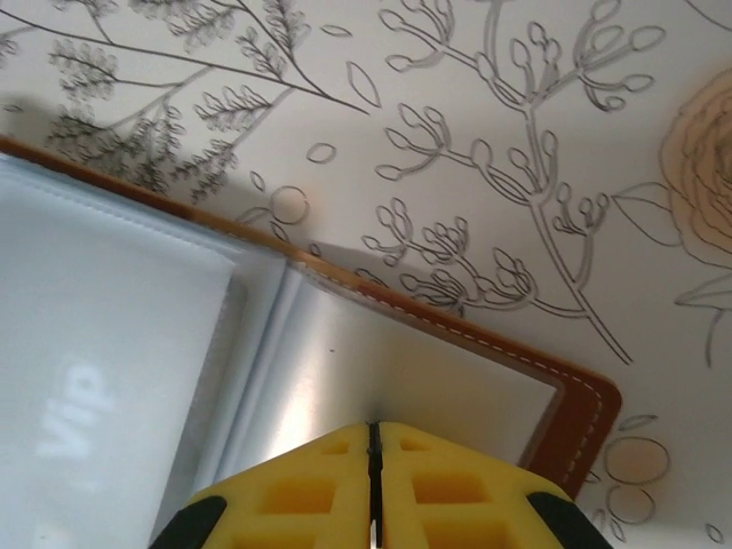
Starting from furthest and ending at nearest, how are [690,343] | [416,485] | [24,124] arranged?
[24,124] → [690,343] → [416,485]

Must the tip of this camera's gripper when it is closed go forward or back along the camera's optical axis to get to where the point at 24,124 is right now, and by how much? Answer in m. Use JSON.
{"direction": "forward", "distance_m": 0.019}

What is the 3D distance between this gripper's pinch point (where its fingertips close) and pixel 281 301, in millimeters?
37

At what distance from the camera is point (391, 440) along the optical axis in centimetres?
8.0

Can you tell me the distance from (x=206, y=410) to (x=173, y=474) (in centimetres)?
1.8

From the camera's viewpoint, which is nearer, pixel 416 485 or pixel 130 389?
pixel 416 485

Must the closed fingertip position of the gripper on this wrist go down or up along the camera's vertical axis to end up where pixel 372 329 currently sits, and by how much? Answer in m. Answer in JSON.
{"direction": "up", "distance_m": 0.024}

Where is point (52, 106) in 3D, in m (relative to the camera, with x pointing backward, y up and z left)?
(-0.111, 0.042, 0.080)

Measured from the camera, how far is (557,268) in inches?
3.68

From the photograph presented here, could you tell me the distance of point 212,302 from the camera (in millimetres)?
98

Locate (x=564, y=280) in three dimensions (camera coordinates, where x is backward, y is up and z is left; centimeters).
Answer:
(-9.3, -0.1, -4.1)

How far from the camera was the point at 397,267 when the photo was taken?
3.92 inches

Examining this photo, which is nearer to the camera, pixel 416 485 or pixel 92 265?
pixel 416 485

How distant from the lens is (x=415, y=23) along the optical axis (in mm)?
93

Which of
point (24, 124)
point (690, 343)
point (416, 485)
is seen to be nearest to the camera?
point (416, 485)

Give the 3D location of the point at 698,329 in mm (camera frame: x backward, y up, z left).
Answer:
(-90, -11, -67)

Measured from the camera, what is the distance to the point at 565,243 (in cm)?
9.3

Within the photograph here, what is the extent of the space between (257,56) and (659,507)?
0.132 m

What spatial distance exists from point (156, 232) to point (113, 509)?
6.7 cm

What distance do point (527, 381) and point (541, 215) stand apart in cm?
3.5

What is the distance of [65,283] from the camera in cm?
10.2

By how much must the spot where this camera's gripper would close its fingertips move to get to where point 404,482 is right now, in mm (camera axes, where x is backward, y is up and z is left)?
(27, 4, -4)

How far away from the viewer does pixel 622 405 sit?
9.4 cm

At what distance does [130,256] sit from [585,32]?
10.7cm

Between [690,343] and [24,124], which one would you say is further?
[24,124]

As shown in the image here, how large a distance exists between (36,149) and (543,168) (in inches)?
4.85

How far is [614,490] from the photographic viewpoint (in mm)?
96
